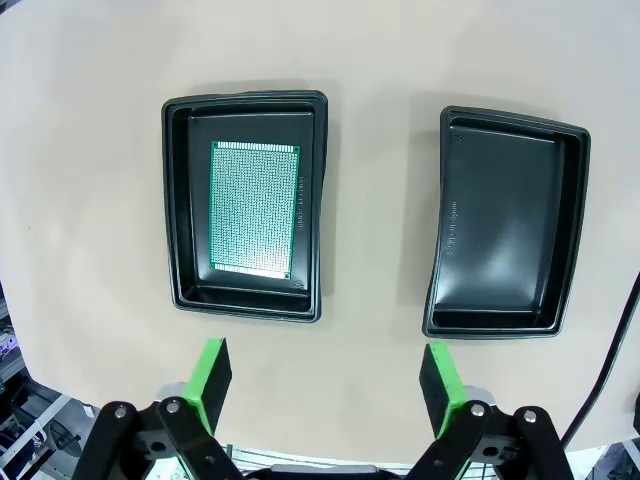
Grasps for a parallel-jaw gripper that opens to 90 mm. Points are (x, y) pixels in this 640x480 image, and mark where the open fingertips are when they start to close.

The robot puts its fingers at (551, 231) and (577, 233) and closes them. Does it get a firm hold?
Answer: Yes

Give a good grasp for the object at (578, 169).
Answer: [[538, 251], [580, 258]]

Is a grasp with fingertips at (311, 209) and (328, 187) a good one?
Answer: No

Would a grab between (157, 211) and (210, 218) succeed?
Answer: Yes

